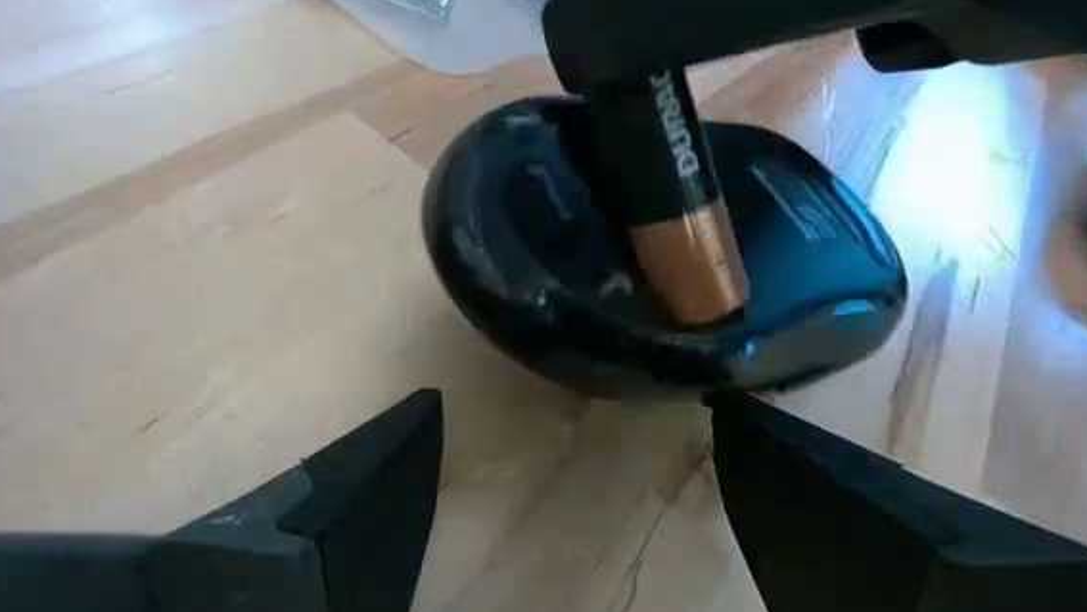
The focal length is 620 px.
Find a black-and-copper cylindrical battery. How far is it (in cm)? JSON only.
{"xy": [673, 202], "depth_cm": 9.5}
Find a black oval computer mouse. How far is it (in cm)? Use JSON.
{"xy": [528, 284], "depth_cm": 9.5}
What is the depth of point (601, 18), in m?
0.084
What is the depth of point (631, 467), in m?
0.126
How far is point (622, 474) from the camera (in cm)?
12.5
